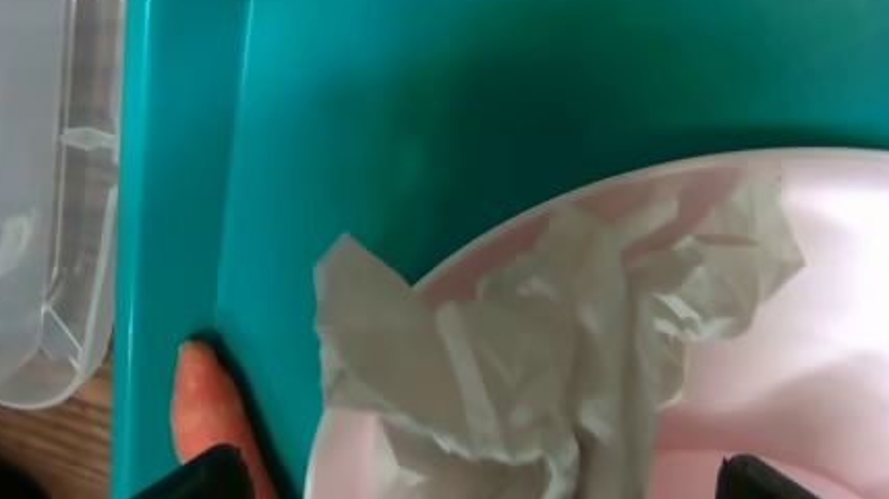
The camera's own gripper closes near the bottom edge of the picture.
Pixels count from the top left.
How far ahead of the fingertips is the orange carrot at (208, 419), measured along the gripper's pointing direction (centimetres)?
Still 4.7 centimetres.
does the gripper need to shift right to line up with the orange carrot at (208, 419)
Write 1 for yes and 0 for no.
0
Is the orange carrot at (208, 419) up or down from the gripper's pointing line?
You'd move down.
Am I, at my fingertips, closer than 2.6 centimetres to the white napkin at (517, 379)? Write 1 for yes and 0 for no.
1
